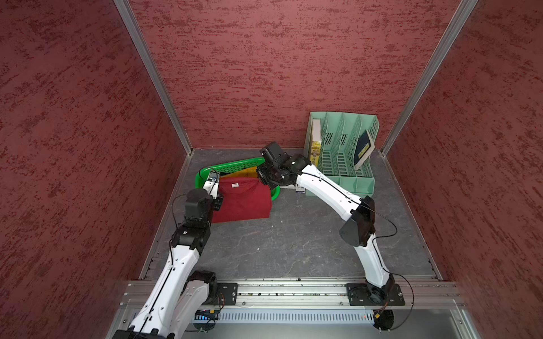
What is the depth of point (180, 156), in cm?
118.2
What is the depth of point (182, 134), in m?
1.17
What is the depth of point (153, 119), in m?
0.92
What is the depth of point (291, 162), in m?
0.61
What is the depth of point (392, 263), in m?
0.83
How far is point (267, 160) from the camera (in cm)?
67.0
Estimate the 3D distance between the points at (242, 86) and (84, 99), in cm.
56.7
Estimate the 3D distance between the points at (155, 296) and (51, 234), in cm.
33.0
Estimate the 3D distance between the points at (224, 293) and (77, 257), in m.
0.46
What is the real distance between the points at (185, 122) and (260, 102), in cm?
44.1
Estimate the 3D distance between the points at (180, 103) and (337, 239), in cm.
100.2
